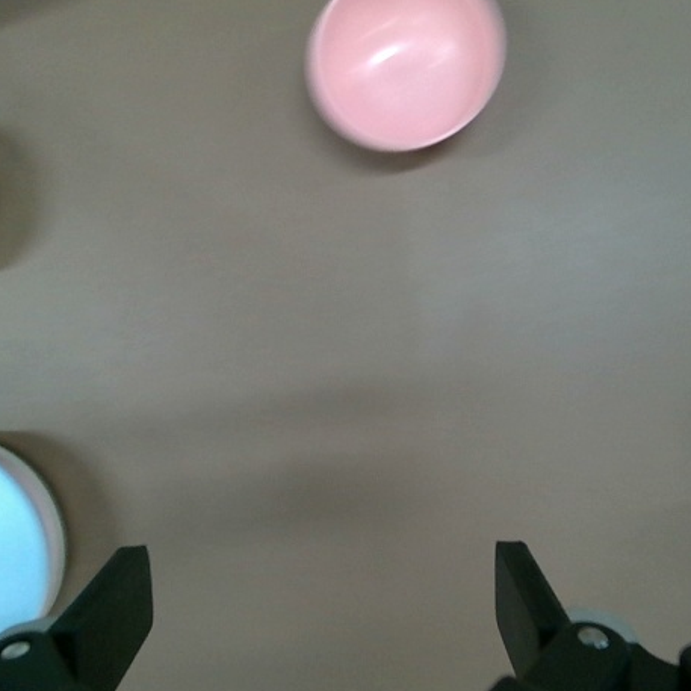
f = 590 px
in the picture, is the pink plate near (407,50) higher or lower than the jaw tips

higher

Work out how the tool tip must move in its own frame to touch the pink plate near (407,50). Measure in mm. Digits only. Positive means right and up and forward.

(49, 249, 316)

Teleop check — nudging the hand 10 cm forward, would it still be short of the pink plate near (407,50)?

yep

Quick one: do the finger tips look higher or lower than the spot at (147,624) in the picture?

higher

